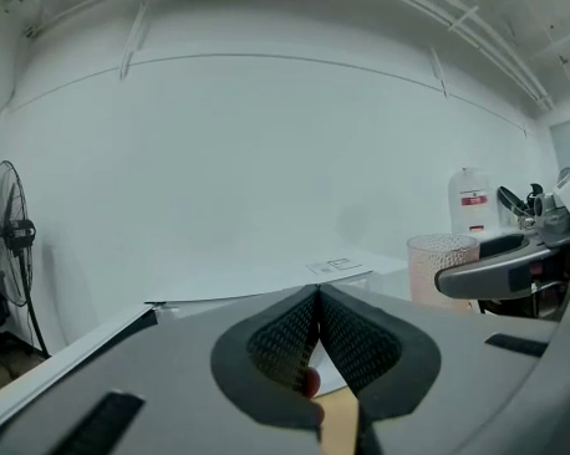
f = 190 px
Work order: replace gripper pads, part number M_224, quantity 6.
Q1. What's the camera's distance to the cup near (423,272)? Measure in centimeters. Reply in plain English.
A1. I'd say 15 cm.

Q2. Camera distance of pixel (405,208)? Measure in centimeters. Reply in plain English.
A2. Close to 106 cm.

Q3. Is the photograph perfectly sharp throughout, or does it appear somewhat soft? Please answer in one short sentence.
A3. The photograph appears somewhat soft rather than perfectly sharp.

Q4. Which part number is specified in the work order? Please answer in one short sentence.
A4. The part number specified is M_224.

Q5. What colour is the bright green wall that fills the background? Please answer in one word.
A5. White

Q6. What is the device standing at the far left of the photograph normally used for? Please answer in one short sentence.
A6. It is a fan, which is normally used to circulate air and cool a space.

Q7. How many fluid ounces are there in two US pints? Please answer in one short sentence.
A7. There are 32 US fluid ounces in two US pints.

